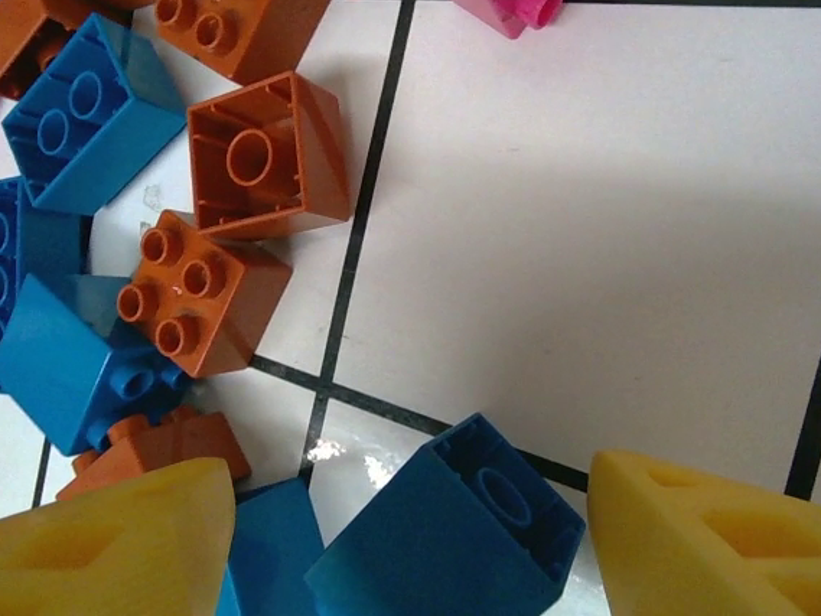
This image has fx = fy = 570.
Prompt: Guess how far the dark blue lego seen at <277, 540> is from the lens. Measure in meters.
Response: 0.13 meters

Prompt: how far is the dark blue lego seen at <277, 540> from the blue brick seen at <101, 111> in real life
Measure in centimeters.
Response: 12 centimeters

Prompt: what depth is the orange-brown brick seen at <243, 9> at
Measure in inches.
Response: 5 inches

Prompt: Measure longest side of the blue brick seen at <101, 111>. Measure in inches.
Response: 2 inches

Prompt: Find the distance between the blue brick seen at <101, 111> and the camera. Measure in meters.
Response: 0.15 meters

